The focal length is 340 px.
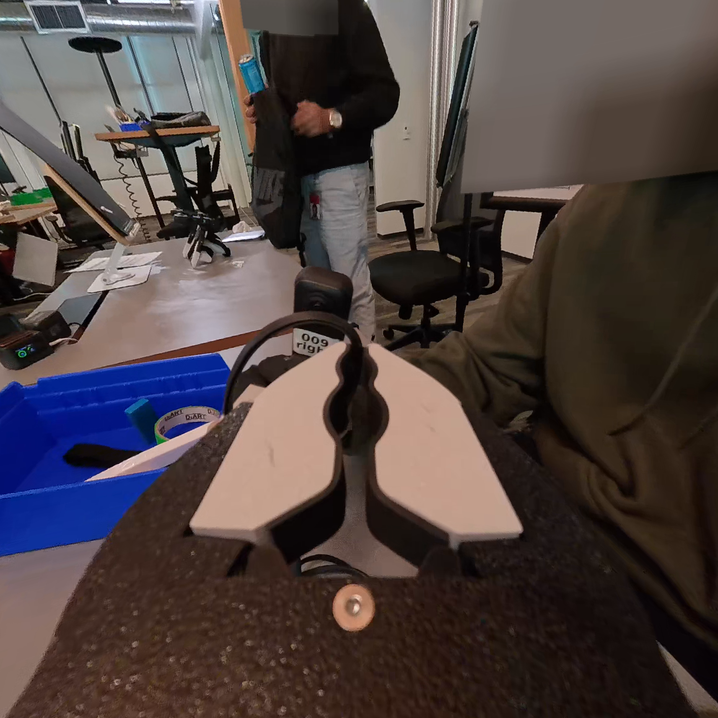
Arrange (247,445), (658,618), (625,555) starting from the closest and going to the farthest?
(247,445), (658,618), (625,555)

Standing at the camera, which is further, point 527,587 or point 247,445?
point 247,445

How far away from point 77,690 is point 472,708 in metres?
0.048

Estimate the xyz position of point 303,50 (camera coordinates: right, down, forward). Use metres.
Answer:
(-0.172, -0.942, 1.087)

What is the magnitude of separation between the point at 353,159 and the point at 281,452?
4.513ft

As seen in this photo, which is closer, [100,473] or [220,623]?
[220,623]

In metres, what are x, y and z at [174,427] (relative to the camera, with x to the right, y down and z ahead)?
(-0.279, 0.105, 0.502)

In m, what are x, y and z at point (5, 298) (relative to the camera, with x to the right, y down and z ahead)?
(-3.406, -0.565, 3.250)

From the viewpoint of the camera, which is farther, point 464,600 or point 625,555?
point 625,555

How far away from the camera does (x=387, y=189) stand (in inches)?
160.32

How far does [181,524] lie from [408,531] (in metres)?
0.044

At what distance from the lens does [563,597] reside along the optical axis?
52 millimetres

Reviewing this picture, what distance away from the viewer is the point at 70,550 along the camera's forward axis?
0.349 m

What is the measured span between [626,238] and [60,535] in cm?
63.7

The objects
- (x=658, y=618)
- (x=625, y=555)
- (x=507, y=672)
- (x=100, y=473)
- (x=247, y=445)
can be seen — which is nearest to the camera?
(x=507, y=672)

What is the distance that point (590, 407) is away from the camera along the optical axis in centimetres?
36.4

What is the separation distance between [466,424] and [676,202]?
13.89 inches

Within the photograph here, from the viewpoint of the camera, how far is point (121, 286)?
1059 millimetres

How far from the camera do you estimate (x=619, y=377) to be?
0.343 metres

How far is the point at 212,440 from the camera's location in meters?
0.081

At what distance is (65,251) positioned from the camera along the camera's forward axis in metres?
4.686

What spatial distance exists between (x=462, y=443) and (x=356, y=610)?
0.044 m

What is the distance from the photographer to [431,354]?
47.7 cm
